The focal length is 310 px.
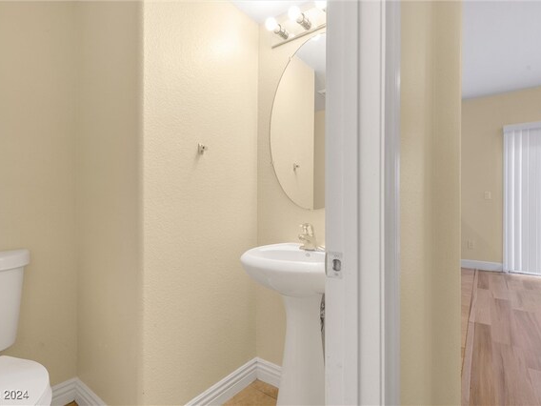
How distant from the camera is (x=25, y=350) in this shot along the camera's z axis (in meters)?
1.51

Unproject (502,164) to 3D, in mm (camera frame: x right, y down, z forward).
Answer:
(3212, -534, 4143)

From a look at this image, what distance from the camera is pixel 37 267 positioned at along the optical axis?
5.08 ft

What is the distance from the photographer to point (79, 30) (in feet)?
5.50

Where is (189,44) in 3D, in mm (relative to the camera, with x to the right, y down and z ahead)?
(-386, -755, 1468)

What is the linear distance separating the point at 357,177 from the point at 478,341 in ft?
7.93

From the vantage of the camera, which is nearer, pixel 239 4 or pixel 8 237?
pixel 8 237

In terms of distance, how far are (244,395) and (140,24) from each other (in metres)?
1.87

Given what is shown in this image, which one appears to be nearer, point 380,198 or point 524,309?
point 380,198

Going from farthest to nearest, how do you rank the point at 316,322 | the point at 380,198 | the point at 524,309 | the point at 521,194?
1. the point at 521,194
2. the point at 524,309
3. the point at 316,322
4. the point at 380,198

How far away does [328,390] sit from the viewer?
0.62 metres

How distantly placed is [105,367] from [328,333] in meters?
1.33

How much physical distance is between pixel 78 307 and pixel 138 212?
0.80 m

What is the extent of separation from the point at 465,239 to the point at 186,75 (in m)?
4.56

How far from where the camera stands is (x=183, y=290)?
1454mm

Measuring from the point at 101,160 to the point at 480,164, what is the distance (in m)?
4.77

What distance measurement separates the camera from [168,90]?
1.38 metres

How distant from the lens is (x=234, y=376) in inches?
66.2

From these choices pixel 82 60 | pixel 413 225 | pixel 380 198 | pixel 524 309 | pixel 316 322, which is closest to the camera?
pixel 380 198

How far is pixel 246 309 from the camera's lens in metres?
1.79

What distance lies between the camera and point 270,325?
5.88 ft

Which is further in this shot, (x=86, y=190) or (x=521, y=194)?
(x=521, y=194)

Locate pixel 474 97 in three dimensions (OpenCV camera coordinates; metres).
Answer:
(2.89, -1.49, 4.25)
